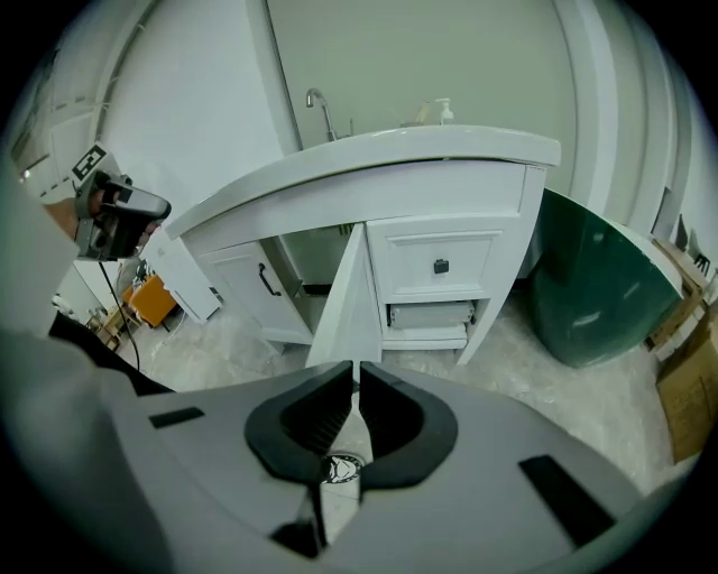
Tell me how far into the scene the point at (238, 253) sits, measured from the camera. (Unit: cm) 42 cm
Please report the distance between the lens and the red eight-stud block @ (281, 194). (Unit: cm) I can't tell, because I don't see any red eight-stud block.
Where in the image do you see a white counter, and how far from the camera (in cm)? (369, 156), 22 cm
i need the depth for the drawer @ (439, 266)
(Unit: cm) 32 cm
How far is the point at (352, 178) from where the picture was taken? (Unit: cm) 26 cm
